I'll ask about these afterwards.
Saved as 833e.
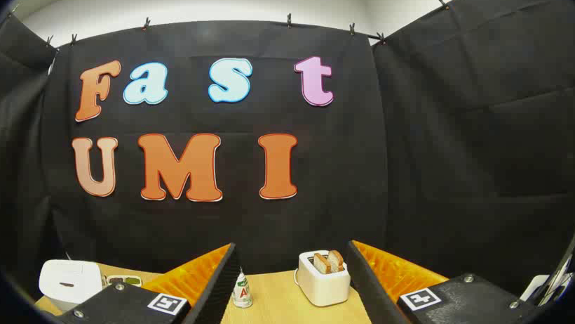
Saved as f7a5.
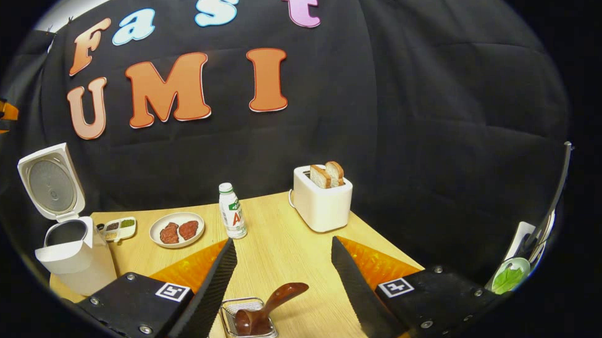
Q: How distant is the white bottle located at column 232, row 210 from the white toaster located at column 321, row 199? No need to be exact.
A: 23 cm
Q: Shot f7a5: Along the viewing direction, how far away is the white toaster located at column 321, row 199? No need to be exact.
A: 49 cm
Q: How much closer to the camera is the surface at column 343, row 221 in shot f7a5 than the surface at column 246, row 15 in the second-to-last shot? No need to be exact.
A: 60 cm
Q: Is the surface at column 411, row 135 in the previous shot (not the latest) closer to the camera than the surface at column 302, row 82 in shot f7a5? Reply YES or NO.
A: NO
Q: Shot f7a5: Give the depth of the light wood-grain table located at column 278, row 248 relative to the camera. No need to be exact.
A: 50 cm
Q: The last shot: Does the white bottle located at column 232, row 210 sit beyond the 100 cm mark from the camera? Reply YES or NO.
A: NO
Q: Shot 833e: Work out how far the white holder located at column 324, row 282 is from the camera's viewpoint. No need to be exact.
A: 55 cm
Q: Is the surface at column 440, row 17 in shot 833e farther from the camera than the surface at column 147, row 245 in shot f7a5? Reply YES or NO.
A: YES
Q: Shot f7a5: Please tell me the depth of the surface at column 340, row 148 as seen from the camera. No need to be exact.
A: 91 cm
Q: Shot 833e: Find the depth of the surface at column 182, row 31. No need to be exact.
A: 82 cm
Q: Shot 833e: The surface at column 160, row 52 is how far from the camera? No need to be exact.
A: 80 cm
